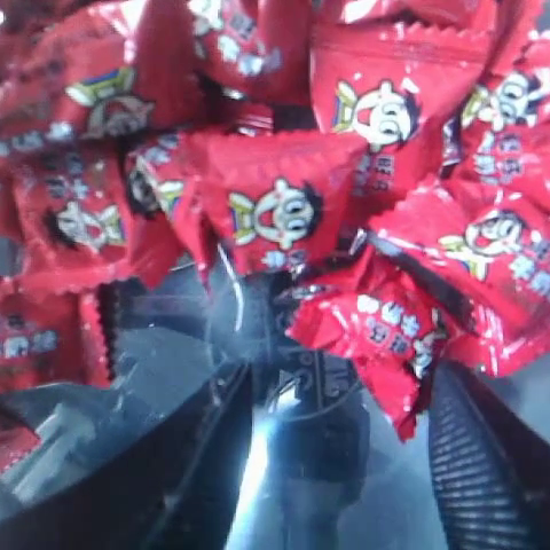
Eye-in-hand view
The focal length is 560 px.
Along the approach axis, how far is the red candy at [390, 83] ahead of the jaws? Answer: 0.6 cm
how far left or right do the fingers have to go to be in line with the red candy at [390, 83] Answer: right by 0.9 cm
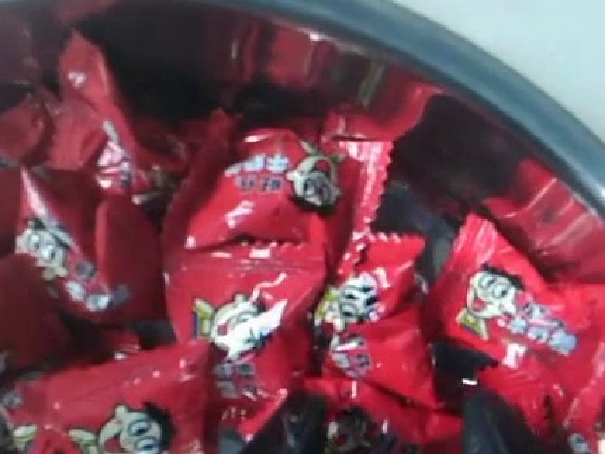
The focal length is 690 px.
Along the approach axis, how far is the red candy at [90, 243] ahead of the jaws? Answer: 1.9 cm
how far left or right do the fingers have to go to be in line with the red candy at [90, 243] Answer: left by 5.5 cm
